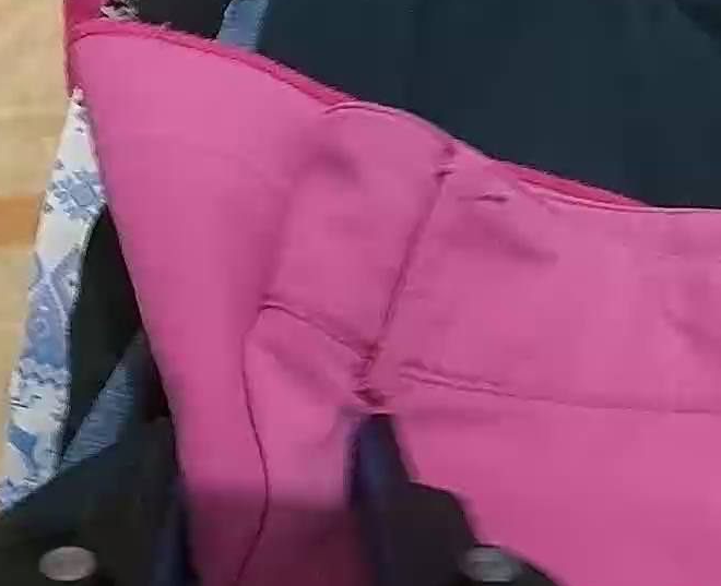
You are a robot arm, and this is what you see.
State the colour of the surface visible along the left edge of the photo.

Light tan

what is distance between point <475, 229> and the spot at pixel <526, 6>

About 7.3 cm.

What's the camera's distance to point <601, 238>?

About 14.5 cm.

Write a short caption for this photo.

A gripper reaches over a pink piece of fabric lying among other cloth items.

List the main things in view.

Pink fabric, dark fabric, blue-and-white patterned fabric, black gripper fingers, tan surface

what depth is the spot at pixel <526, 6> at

About 16.4 cm.

